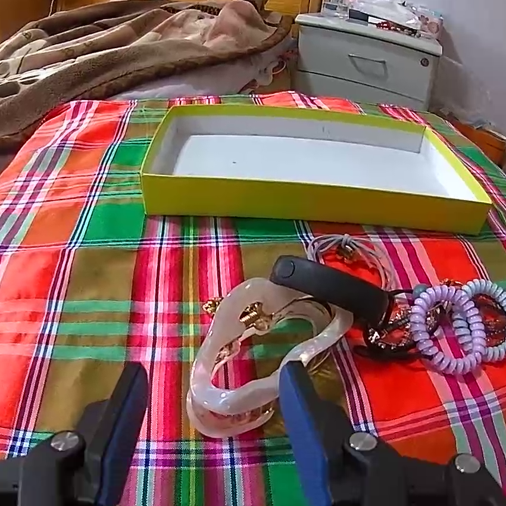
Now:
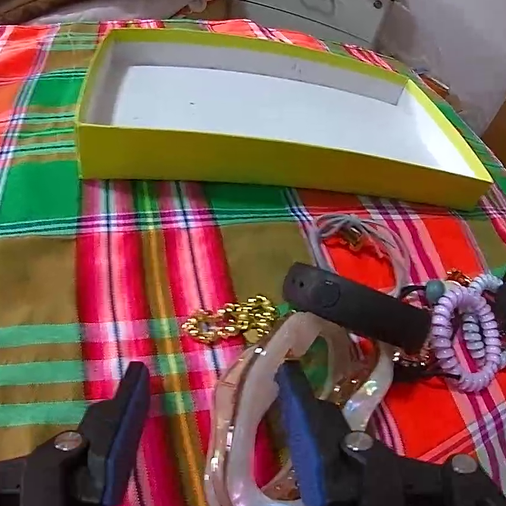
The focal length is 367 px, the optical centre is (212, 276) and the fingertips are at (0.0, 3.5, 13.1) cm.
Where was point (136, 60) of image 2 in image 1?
[194, 130]
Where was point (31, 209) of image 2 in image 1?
[108, 232]
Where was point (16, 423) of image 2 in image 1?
[76, 358]
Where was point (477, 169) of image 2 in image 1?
[480, 195]
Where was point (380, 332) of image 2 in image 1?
[335, 300]
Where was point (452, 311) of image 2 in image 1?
[430, 303]
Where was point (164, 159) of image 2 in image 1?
[203, 199]
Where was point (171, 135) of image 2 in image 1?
[212, 181]
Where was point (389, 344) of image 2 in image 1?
[342, 309]
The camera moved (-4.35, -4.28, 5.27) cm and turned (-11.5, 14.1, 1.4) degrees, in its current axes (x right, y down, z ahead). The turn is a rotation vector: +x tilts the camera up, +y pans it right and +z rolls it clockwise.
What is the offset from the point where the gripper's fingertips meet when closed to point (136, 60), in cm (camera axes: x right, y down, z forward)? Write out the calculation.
Match in image 1: (194, 130)
Lens distortion: too large to triangulate
Depth by eye ≈ 25.1 cm
Right of the camera ≈ -6.0 cm
Down from the camera ≈ -17.2 cm
Offset = (right, down, depth) − fingertips = (-6.0, -17.2, 25.1) − (0.0, 3.5, 13.1) = (-6.0, -20.7, 12.0) cm
Between the fingers? no
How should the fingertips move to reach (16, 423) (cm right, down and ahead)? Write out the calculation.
Match in image 1: (76, 358)
Lens distortion: too large to triangulate
Depth by eye ≈ 11.1 cm
Right of the camera ≈ -7.1 cm
Down from the camera ≈ 5.3 cm
Offset = (right, down, depth) − fingertips = (-7.1, 5.3, 11.1) − (0.0, 3.5, 13.1) = (-7.1, 1.8, -2.0) cm
Between the fingers? no
